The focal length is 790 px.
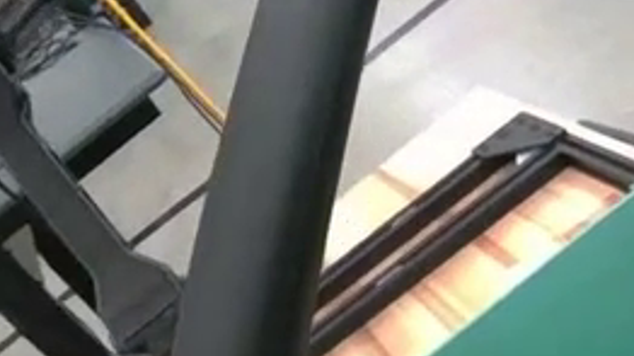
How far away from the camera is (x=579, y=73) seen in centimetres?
235.7

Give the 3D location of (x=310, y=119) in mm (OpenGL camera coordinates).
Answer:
(-1, 5, -77)

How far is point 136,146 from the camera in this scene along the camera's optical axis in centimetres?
366.4

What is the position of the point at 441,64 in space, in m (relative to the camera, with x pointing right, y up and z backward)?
(0.386, 0.366, -2.767)

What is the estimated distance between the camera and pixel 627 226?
520 mm

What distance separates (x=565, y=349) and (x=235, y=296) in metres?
0.49

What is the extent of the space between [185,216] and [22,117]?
2.31m

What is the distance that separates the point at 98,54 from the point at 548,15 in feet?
5.71

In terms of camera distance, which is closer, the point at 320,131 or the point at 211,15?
the point at 320,131

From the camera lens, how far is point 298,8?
7.7 cm

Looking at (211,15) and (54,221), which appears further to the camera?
(211,15)

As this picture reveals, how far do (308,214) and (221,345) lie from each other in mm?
15

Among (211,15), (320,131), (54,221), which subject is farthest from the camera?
(211,15)

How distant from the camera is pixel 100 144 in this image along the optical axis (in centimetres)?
106.4

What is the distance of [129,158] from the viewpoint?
359.9 cm

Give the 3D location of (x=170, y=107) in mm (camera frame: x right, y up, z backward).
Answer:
(-716, 342, -3789)

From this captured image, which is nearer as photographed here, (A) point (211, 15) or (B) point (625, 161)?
(B) point (625, 161)

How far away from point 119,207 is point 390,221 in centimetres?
264.6

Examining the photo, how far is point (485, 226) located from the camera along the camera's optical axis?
741mm

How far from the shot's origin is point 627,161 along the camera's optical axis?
2.307ft

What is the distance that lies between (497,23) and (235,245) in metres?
2.81

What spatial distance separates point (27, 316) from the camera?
1.11 m

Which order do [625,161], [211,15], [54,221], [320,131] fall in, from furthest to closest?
[211,15], [625,161], [54,221], [320,131]
